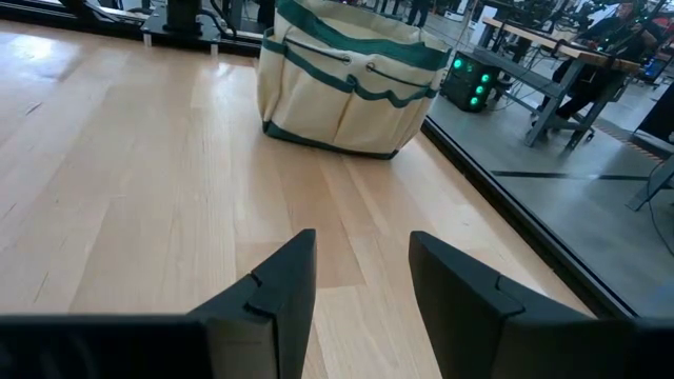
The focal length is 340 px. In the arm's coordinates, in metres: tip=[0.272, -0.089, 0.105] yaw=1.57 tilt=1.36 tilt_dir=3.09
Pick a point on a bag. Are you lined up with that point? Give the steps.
Bag: pixel (348, 78)
Going straight down, the gripper lands: below the picture
Error right in the picture ≈ 0.007 m
Error up in the picture ≈ 0.256 m
Picture right, in the arm's axes = (cos(yaw), sin(yaw)) = (cos(1.57), sin(1.57)) = (0.001, 1.000)
Picture up, in the arm's axes = (-sin(yaw), cos(yaw)) = (-1.000, 0.001)
Move = error right × picture right + error up × picture up = 0.007 × (0.001, 1.000) + 0.256 × (-1.000, 0.001) = (-0.256, 0.007) m
Target = tip + move = (0.272, -0.089) + (-0.256, 0.007) = (0.016, -0.082) m
Length of the move = √((-0.256)² + 0.007²) = 0.256 m
Lined up (within 0.02 m)? 0.256 ≥ 0.02, so no
